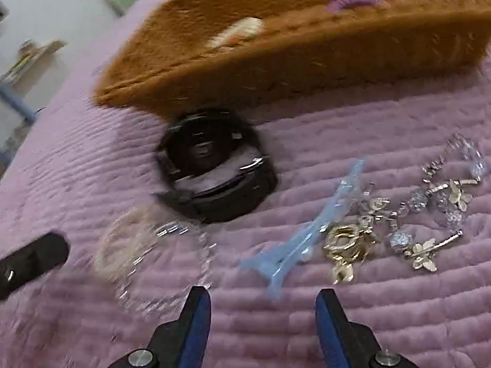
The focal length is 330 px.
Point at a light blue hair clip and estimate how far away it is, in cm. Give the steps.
Pixel: (301, 242)
Endpoints: (262, 276), (360, 179)
Size in the image = √((360 - 262)² + (276 - 179)²) = 138 px
True size ≈ 6.5 cm
Distance = focal length · true size / size in the image = 330 · 6.5 / 138 = 15.5 cm
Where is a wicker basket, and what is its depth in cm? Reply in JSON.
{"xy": [316, 57], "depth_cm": 15.4}
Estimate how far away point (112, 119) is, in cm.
30.1
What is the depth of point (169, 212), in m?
0.189
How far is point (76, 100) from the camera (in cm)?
41.2
